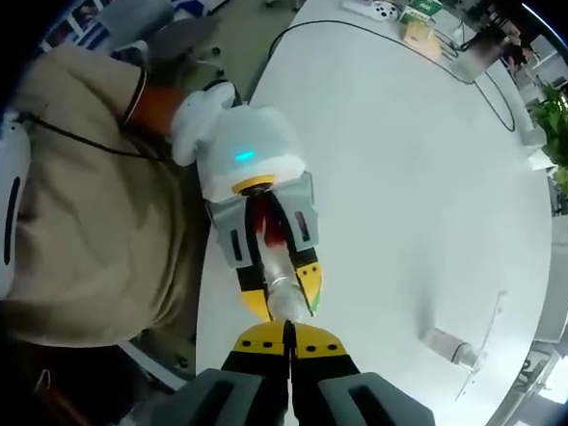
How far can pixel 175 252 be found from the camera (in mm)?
242

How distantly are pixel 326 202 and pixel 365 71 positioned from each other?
10.35 inches

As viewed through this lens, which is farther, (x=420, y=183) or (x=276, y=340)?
(x=420, y=183)

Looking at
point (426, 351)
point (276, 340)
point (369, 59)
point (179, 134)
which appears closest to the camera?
point (276, 340)

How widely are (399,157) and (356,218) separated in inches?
4.71

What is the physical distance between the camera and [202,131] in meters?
0.104

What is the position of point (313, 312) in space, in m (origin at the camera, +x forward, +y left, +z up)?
(0.178, -0.028, -0.095)

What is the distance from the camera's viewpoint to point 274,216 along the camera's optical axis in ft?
0.670

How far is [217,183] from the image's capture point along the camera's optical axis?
10.7 centimetres

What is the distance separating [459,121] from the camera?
28.0cm

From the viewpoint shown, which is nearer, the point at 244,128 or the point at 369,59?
the point at 244,128

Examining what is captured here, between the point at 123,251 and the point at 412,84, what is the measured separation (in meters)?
0.531

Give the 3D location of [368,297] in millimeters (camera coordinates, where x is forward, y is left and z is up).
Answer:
(228, -107, -107)

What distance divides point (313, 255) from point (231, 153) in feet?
0.367

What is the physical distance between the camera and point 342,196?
24.7 centimetres

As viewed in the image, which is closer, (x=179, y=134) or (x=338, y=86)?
(x=179, y=134)

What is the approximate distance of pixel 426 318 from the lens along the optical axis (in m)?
0.223

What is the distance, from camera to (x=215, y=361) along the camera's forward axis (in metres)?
0.208

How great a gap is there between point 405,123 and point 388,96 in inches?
2.26

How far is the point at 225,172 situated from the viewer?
0.336ft

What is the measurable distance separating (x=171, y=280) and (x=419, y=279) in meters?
0.343

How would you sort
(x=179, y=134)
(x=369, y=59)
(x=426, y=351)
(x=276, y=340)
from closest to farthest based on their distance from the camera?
(x=276, y=340), (x=179, y=134), (x=426, y=351), (x=369, y=59)

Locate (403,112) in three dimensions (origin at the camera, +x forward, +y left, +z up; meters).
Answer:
(0.271, -0.197, 0.174)
